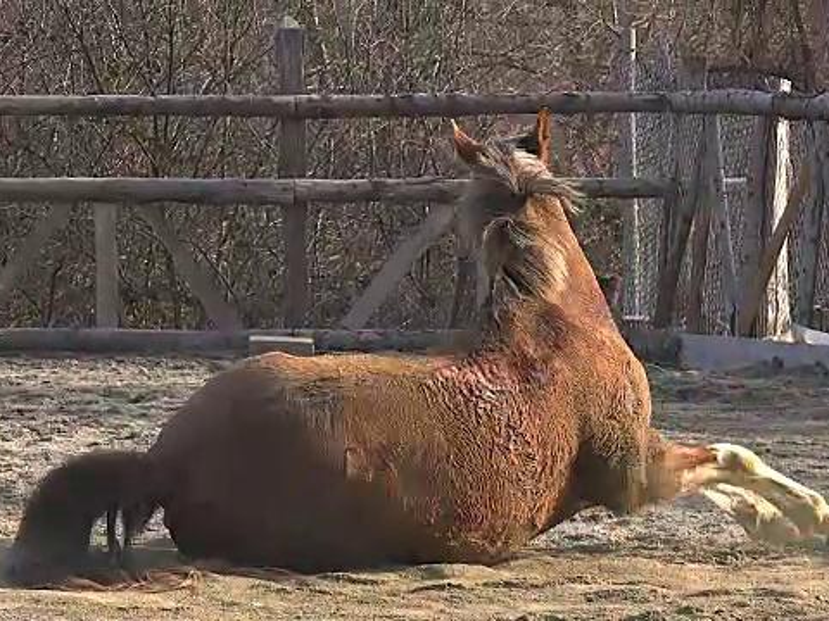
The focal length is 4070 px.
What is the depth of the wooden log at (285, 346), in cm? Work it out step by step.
Endpoints: (247, 345), (315, 345)
Actual span ≈ 33.3 cm
Apparent span = 315 - 247 = 68 px
Distance from the camera = focal length × actual span / apparent span = 4070 × 33.3 / 68 = 1993.1 cm
